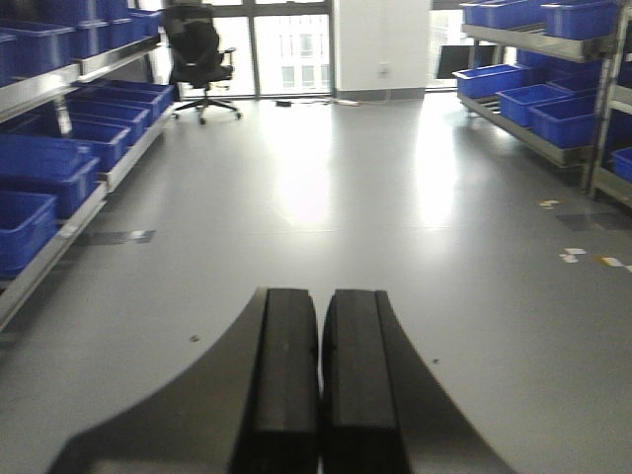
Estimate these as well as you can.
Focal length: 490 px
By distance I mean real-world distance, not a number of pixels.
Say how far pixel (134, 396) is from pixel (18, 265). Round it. 0.5m
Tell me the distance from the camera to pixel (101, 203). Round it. 2.2m
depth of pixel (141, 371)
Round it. 1.4m
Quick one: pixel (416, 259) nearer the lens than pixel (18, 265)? No
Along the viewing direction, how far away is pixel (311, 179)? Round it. 2.8m
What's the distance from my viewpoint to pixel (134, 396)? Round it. 1.4m
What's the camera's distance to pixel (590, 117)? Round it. 2.4m
